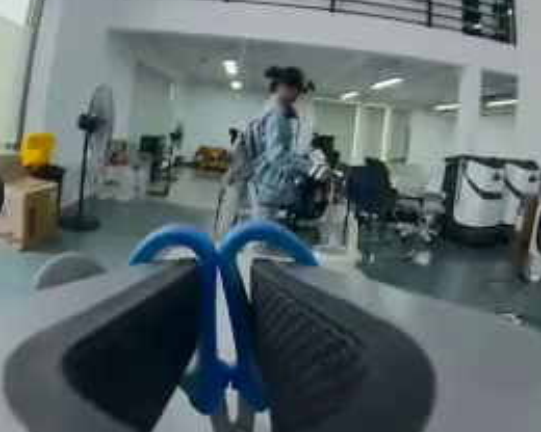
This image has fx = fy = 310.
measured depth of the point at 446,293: 8.6 feet.
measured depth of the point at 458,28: 12.8 feet.
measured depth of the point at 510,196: 11.8 feet.
